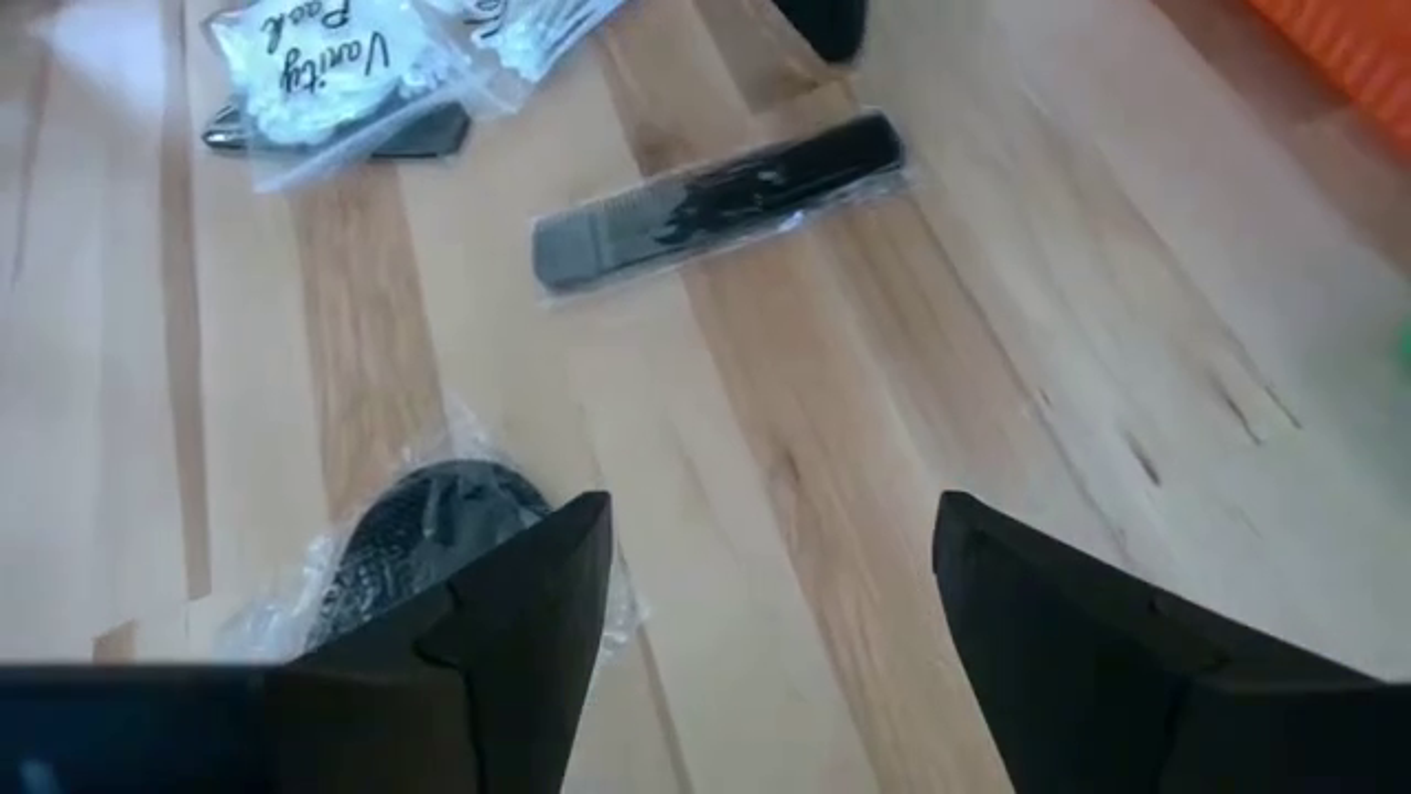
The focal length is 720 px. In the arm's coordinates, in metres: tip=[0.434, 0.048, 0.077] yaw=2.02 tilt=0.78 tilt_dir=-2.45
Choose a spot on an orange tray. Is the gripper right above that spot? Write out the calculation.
Orange tray: pixel (1350, 34)
Spot straight below the gripper: (821, 595)
Gap right in the image ≈ 0.149 m
Gap up in the image ≈ 0.138 m
Image right, in the arm's axes = (cos(yaw), sin(yaw)) = (cos(2.02), sin(2.02)) = (-0.434, 0.901)
Image up, in the arm's axes = (-sin(yaw), cos(yaw)) = (-0.901, -0.434)
Move = gap right × image right + gap up × image up = 0.149 × (-0.434, 0.901) + 0.138 × (-0.901, -0.434) = (-0.189, 0.074) m
New position = tip + move = (0.434, 0.048) + (-0.189, 0.074) = (0.245, 0.122) m
Length of the move = √((-0.189)² + 0.074²) = 0.203 m
Lined up (within 0.02 m)? 0.203 ≥ 0.02, so no
